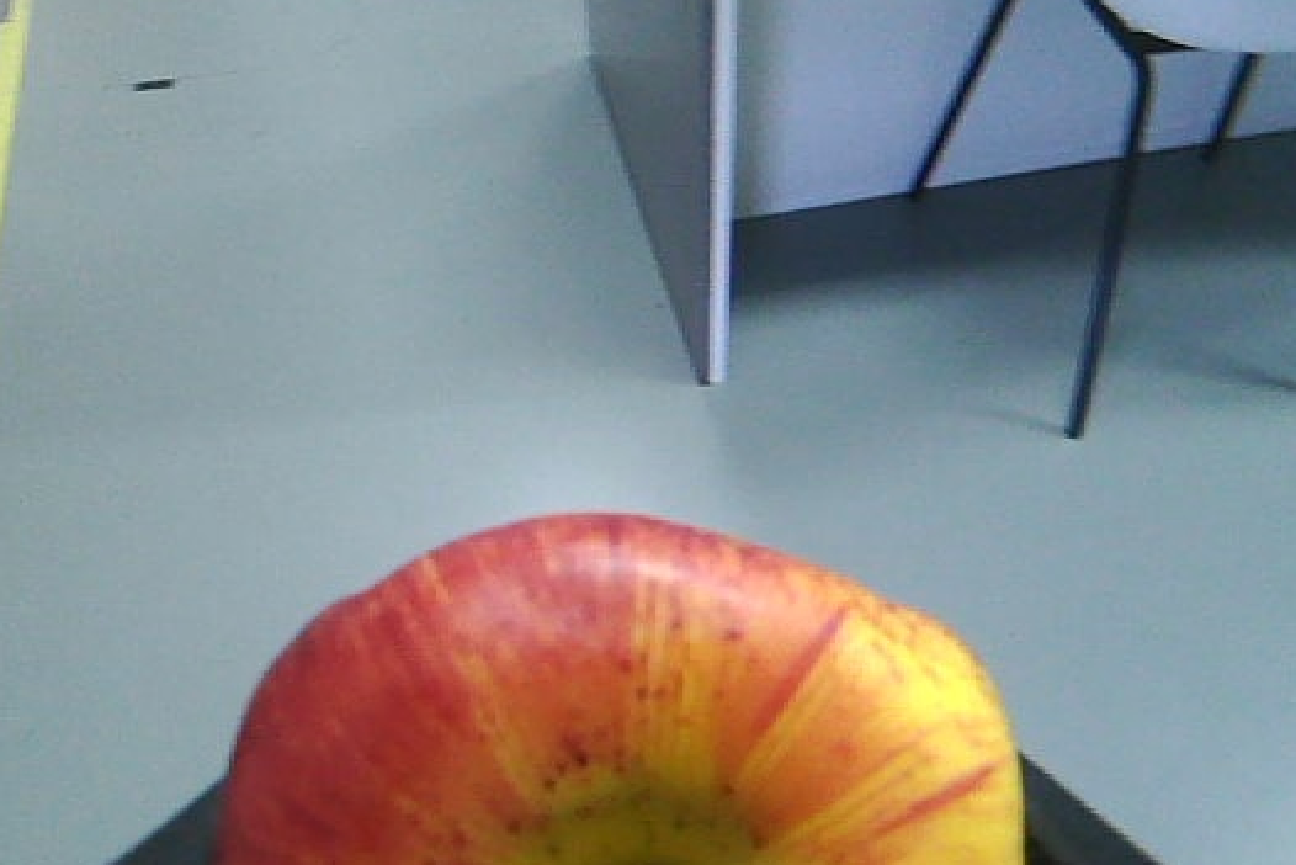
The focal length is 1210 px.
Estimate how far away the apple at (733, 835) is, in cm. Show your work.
Actual span ≈ 6.1 cm
Edges: (220, 835), (1021, 835)
Span in pixels = 1021 − 220 = 801 px
Distance from the camera = focal length × actual span / span in pixels = 1210 × 6.1 / 801 = 9.2 cm
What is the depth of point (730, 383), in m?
1.655
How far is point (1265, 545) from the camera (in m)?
1.477
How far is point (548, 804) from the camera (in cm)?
9.2
